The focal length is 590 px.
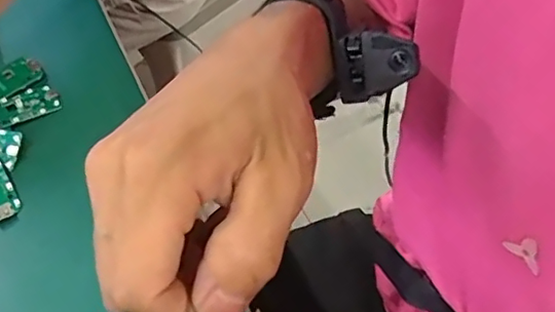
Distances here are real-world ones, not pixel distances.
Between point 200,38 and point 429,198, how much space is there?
24.97 inches

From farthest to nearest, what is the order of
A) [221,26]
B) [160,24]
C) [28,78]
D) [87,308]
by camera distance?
[221,26], [160,24], [28,78], [87,308]

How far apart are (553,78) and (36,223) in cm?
34.7

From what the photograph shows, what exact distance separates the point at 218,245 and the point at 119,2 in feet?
2.19

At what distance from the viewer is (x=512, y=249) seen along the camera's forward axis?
13.38 inches

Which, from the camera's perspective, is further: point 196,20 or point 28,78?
point 196,20

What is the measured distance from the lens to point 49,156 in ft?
1.49

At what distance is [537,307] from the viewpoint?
0.33 m

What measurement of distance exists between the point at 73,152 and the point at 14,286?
117 mm

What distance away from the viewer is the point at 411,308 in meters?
0.49

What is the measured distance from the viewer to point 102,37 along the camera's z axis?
0.56 meters

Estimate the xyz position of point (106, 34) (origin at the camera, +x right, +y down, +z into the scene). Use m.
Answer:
(-0.165, -0.118, 0.558)

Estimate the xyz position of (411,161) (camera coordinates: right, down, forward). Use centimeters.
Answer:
(9.3, 0.4, 41.3)

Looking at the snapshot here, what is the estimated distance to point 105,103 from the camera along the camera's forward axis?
0.50 meters

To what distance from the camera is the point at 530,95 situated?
0.28 m

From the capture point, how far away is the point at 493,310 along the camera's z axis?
37.9 cm

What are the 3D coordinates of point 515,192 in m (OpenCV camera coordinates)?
(0.127, 0.019, 0.320)

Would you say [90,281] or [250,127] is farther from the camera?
[90,281]

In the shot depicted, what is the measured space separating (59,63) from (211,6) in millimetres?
466

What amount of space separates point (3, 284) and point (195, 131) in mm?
276

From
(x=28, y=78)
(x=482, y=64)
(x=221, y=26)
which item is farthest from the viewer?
(x=221, y=26)

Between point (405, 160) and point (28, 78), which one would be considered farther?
point (28, 78)

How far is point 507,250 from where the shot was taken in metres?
0.34
